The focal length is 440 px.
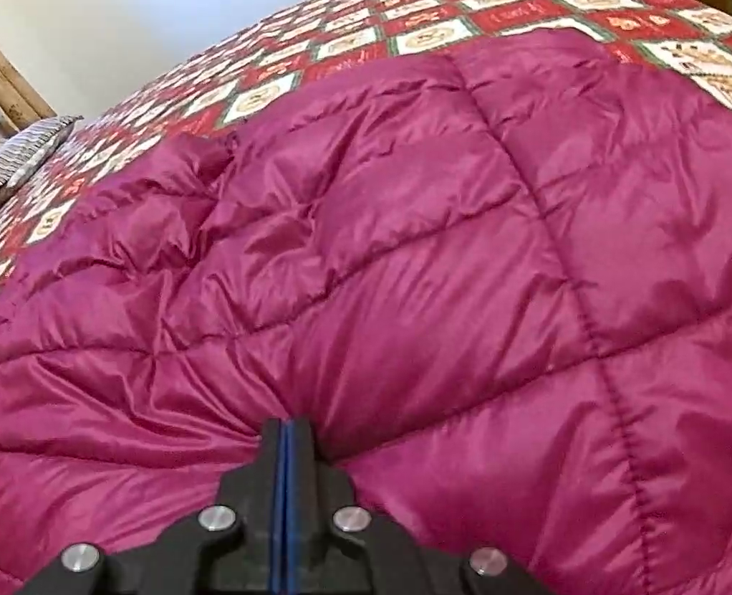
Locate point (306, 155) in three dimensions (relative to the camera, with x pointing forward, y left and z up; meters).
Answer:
(0.177, 0.023, 0.059)

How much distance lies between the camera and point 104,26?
161.6cm

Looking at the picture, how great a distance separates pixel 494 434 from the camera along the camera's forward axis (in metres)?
0.098

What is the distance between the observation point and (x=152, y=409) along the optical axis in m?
0.137

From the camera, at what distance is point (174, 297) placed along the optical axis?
0.168 meters

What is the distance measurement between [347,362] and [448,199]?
62mm

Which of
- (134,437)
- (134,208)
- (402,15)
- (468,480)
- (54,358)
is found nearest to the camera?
(468,480)

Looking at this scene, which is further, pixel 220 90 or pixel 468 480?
pixel 220 90

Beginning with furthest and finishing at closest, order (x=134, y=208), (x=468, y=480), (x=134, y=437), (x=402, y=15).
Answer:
(x=402, y=15) > (x=134, y=208) > (x=134, y=437) > (x=468, y=480)

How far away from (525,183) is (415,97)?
7.4 cm

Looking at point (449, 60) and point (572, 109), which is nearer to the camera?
point (572, 109)

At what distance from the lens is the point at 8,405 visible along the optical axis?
14.1 centimetres

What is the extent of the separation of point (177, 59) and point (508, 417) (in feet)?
7.682

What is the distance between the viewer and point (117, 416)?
0.445 ft

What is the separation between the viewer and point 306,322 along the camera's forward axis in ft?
0.452

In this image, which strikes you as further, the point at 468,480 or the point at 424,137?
the point at 424,137

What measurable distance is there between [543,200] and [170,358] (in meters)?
0.142

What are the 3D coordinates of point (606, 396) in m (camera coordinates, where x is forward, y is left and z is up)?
(0.092, -0.058, -0.022)

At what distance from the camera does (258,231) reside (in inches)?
6.57

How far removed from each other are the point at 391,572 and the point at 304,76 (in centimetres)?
46.5

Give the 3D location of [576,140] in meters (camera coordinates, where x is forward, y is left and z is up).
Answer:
(0.147, -0.082, 0.060)

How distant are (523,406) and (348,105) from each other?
15.5cm

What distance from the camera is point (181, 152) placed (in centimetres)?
22.8
